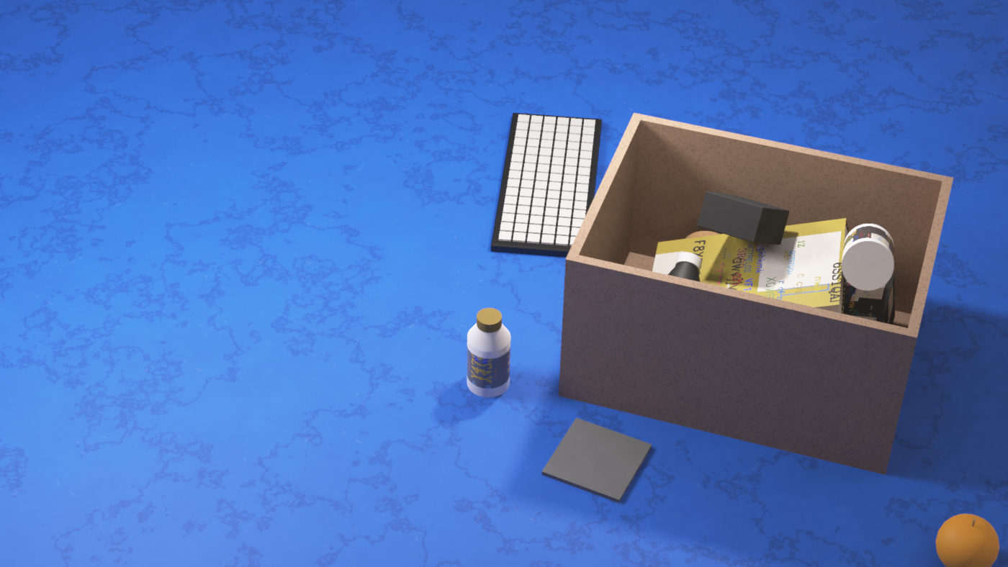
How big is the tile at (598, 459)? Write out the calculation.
Actual size ≈ 9.9 cm
Opposite edges: (558, 445), (636, 474)
Size in pixels = sqrt((636 - 558)^2 + (474 - 445)^2) = 83 px
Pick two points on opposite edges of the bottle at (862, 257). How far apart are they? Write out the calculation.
Actual size ≈ 5.7 cm
Opposite edges: (842, 257), (893, 257)
Size in pixels = 893 - 842 = 51 px
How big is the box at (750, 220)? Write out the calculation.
Actual size ≈ 10.8 cm
Opposite edges: (702, 207), (784, 230)
Size in pixels = sqrt((784 - 702)^2 + (230 - 207)^2) = 85 px
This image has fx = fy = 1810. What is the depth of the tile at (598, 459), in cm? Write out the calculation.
Depth = focal length * actual size / size in pixels = 1810 * 9.9 / 83 = 215.9 cm
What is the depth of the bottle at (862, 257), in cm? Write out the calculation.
Depth = focal length * actual size / size in pixels = 1810 * 5.7 / 51 = 202.3 cm
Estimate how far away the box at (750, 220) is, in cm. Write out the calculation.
Depth = focal length * actual size / size in pixels = 1810 * 10.8 / 85 = 230.0 cm
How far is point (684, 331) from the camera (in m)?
2.070
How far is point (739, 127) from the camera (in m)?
2.624
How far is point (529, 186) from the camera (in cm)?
248.4
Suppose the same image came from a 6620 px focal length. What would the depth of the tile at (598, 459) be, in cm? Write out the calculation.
Depth = focal length * actual size / size in pixels = 6620 * 9.9 / 83 = 789.6 cm
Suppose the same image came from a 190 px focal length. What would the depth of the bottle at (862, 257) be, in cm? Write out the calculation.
Depth = focal length * actual size / size in pixels = 190 * 5.7 / 51 = 21.2 cm
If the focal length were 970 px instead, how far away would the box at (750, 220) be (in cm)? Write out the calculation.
Depth = focal length * actual size / size in pixels = 970 * 10.8 / 85 = 123.2 cm
